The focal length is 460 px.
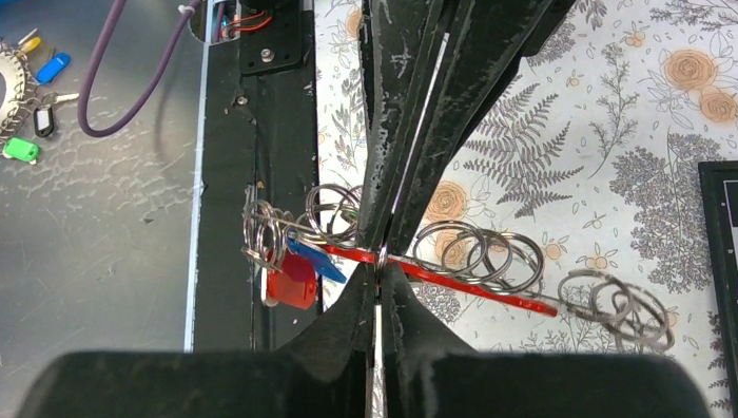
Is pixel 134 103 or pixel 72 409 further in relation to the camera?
pixel 134 103

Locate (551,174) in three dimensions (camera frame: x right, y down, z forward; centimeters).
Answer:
(15.6, -2.9, 38.3)

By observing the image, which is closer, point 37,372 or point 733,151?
point 733,151

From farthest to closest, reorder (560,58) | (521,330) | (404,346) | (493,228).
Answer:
(560,58)
(493,228)
(521,330)
(404,346)

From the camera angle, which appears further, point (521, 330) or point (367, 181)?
point (521, 330)

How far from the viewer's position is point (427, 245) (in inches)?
15.40

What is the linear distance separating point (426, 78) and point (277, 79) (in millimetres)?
407

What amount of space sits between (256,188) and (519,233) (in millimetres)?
248

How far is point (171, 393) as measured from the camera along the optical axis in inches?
1.27

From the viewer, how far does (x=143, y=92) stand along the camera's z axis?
499mm

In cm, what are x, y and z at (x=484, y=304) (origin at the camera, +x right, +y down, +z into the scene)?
(9.4, 7.7, 36.5)

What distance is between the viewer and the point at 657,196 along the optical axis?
35.7 centimetres

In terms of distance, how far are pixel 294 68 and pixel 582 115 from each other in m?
0.284

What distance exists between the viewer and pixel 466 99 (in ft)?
0.341

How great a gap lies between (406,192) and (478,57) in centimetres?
3.6

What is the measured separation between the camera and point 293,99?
0.469m

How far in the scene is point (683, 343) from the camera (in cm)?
32.3

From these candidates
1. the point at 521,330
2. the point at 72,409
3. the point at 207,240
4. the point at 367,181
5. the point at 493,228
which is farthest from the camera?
the point at 207,240

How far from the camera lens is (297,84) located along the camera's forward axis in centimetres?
47.3

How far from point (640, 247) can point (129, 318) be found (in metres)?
0.456

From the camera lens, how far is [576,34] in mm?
416

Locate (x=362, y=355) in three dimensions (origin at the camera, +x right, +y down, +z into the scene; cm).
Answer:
(-0.1, 2.4, 7.5)

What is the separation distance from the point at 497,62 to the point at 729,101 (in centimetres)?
38.2
